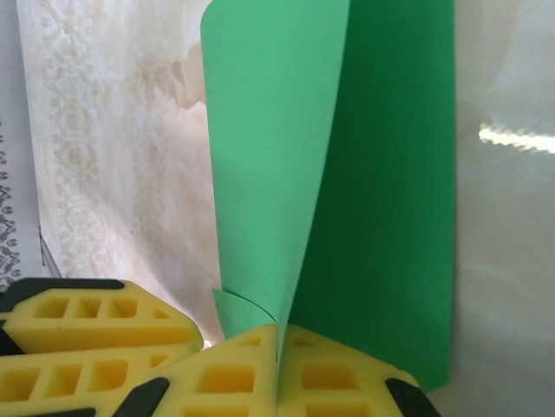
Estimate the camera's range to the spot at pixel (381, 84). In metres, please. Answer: 0.080 m
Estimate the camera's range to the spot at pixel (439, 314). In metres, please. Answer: 0.077 m
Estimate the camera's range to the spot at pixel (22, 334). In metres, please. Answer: 0.109 m
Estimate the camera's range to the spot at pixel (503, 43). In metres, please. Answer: 0.062 m
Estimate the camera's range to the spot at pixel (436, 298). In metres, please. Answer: 0.077 m
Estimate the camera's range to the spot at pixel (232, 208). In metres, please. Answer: 0.133 m
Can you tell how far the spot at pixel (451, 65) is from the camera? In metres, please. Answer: 0.069 m
